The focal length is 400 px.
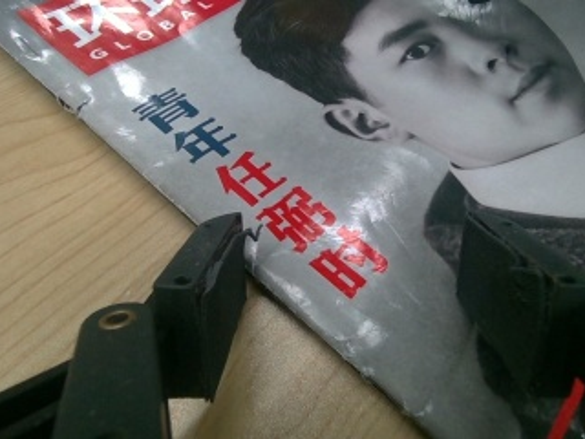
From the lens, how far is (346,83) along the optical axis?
0.139m

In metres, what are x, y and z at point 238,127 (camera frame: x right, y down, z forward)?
(-0.018, -0.031, 0.133)

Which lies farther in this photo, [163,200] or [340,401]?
[163,200]

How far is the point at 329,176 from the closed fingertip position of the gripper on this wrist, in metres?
0.020

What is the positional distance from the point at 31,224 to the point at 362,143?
100 mm

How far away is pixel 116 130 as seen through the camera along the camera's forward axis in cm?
13.3

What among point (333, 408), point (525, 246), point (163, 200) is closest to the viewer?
point (525, 246)

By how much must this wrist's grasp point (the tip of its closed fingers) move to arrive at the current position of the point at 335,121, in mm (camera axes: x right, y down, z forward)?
(-1, -39, 15)

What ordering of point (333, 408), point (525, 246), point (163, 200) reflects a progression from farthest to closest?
1. point (163, 200)
2. point (333, 408)
3. point (525, 246)

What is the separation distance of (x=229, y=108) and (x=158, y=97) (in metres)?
0.025

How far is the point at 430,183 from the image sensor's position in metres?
0.108

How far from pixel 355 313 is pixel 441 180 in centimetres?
4.4

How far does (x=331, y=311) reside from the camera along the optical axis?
10.1 cm

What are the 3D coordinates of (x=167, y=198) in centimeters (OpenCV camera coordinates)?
(-3.7, -0.6, 12.0)

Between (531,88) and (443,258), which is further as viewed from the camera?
(531,88)

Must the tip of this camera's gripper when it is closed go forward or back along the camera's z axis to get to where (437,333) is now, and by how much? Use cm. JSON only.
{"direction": "back", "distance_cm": 2.8}

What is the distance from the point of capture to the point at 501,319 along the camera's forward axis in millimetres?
74

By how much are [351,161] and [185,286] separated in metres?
0.065

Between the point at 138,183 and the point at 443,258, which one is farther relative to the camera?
the point at 138,183

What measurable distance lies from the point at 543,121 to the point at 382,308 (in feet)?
0.275

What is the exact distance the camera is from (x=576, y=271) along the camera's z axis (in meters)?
0.064

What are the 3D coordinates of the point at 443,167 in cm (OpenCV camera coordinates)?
(4.3, -1.5, 11.2)

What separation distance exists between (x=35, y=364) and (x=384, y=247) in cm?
9.0

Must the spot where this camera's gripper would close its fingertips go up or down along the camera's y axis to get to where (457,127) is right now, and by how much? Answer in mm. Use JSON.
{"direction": "up", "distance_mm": 37}

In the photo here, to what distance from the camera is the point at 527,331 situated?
6.7 cm

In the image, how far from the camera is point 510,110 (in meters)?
0.125

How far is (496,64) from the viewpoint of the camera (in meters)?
0.141
